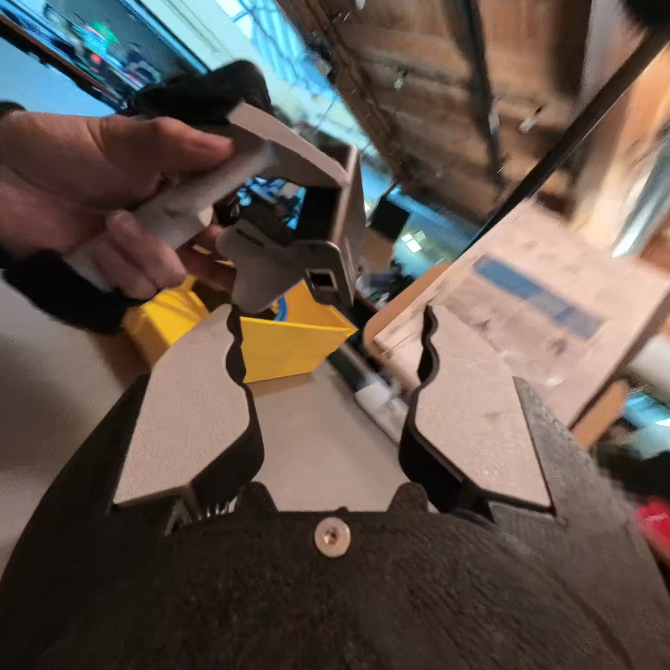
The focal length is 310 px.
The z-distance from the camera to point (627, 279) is 20.7 inches.
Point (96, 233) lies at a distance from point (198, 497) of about 6.3 inches.
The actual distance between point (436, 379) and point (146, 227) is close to 5.8 inches.
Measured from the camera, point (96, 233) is 6.2 inches away.
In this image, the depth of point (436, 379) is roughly 3.4 inches.
